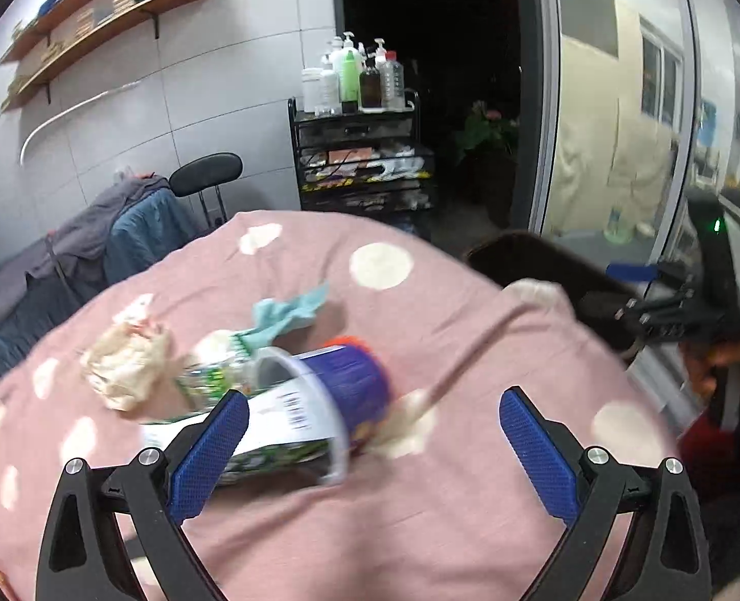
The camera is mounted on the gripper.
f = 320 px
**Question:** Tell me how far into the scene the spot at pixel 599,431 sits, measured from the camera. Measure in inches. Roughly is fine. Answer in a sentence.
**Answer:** The z-distance from the camera to the spot at pixel 599,431 is 6 inches.

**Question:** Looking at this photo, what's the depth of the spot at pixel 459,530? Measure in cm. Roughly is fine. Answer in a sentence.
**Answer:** The z-distance from the camera to the spot at pixel 459,530 is 12 centimetres.

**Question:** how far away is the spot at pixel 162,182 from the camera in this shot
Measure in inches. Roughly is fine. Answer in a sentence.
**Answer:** The estimated depth of the spot at pixel 162,182 from the camera is 38 inches.

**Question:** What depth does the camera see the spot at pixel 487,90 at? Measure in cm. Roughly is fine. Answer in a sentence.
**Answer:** The z-distance from the camera to the spot at pixel 487,90 is 212 centimetres.

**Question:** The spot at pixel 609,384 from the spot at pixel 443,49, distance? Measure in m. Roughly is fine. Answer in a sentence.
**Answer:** A straight line from the spot at pixel 609,384 to the spot at pixel 443,49 would be 2.54 metres long.

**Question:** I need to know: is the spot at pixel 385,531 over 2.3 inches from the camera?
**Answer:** yep

